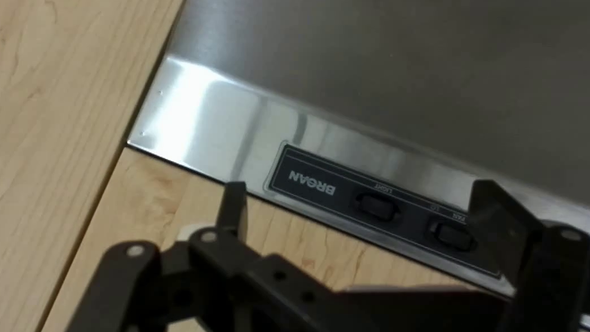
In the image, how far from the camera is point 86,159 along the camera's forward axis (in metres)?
0.265

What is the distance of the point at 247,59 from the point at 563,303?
20.6 cm

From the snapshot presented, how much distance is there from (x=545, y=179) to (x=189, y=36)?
0.223 metres

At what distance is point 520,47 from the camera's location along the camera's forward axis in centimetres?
23.8

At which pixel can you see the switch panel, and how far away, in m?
[415, 222], 0.249 m

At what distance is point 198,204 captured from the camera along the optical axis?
25.8cm

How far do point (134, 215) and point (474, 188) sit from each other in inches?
7.77

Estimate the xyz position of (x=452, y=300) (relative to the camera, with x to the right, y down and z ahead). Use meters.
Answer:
(0.035, 0.030, 0.095)

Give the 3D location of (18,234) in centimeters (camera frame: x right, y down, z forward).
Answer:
(-17.7, 4.3, 26.0)

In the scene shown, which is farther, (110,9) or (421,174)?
(110,9)

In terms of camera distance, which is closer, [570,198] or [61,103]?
[570,198]

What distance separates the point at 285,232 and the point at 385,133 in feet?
0.283

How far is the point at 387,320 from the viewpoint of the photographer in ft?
0.275

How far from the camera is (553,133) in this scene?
0.760ft

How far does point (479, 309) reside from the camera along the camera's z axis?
9.2cm

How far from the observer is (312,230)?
0.253m

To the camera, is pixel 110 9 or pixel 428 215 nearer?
pixel 428 215

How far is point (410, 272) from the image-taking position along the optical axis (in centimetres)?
24.8

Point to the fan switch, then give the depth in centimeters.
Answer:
(452, 235), 24.4 centimeters
